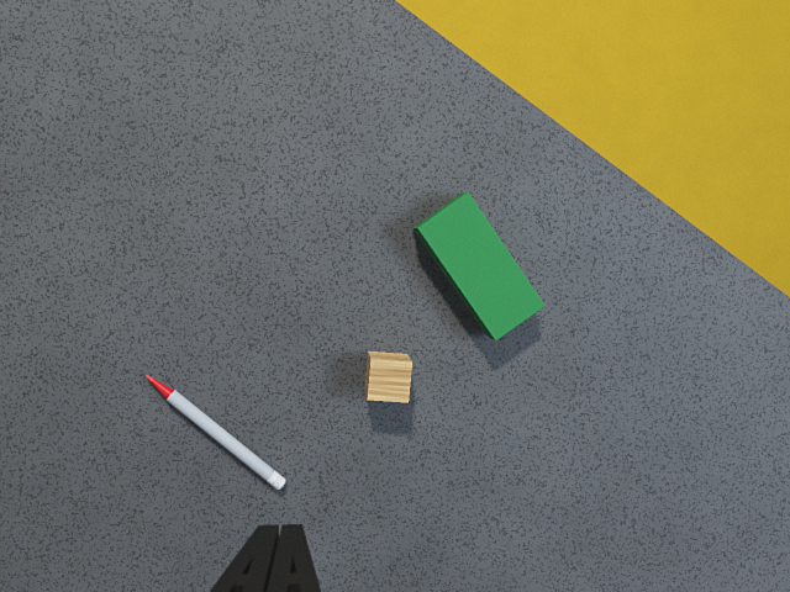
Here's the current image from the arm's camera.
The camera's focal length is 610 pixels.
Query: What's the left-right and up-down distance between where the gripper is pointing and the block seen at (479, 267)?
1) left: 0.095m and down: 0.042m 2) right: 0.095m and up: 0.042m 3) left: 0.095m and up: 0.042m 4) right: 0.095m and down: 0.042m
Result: 2
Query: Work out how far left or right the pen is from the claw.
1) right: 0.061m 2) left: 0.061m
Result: 2
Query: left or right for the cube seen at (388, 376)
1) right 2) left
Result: 1
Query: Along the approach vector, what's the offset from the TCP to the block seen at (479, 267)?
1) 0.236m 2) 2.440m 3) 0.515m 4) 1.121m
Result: 1
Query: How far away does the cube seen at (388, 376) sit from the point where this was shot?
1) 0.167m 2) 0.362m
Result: 2
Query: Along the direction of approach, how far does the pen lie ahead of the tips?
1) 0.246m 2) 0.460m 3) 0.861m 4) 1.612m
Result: 1
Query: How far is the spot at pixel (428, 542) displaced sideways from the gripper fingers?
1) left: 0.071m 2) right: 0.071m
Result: 2
